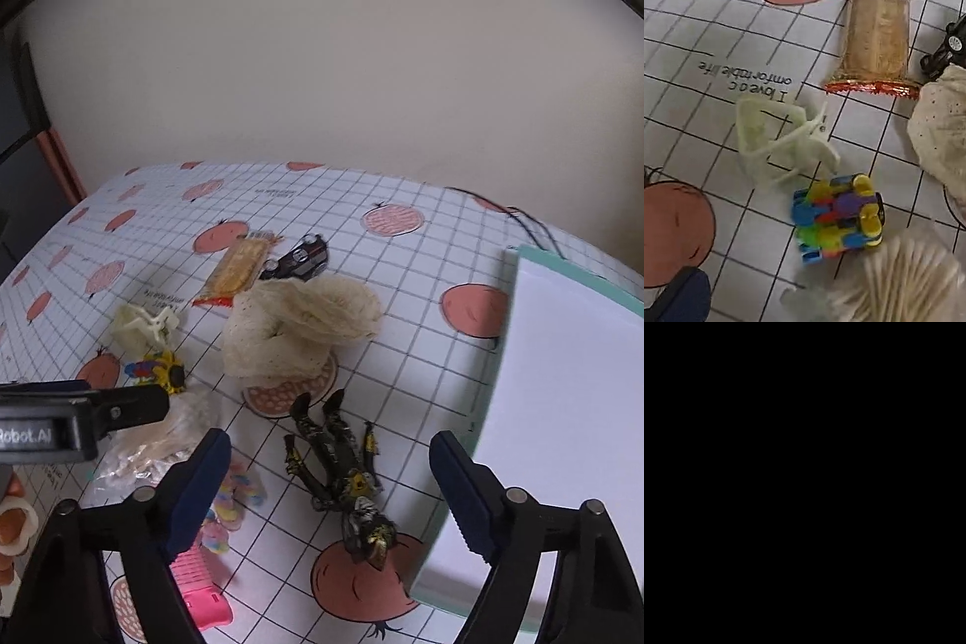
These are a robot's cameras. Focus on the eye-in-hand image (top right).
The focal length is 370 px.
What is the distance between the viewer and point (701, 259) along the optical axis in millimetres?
192

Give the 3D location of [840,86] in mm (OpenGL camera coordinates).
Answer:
(21, 45, -221)

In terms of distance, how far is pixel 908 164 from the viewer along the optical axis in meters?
0.21

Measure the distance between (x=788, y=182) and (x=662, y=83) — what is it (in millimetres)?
114

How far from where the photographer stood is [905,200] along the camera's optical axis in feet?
0.66

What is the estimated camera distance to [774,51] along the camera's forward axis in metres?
0.25

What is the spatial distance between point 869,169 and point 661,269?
132 millimetres

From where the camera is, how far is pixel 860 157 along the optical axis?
0.701 feet

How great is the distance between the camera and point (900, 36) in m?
0.22

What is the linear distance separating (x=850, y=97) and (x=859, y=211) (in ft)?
0.30

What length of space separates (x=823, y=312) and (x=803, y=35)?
0.18m

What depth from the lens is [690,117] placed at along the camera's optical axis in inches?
8.93

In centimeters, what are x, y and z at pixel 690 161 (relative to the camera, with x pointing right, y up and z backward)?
(-6.9, 0.0, -21.5)

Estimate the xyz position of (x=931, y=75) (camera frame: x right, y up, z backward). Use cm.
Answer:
(8.0, 5.6, -22.5)

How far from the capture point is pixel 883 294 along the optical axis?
0.15 m

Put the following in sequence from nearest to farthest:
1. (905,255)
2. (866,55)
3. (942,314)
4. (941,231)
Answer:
(942,314)
(905,255)
(941,231)
(866,55)

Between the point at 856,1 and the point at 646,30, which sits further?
the point at 646,30

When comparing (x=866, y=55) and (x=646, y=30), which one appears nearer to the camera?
(x=866, y=55)

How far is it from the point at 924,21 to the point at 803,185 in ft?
0.52

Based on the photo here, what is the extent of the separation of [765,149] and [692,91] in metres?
0.10

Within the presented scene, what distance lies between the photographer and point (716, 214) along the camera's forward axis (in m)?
0.20

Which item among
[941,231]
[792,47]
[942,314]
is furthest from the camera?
[792,47]

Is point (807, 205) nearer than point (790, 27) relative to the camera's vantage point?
Yes
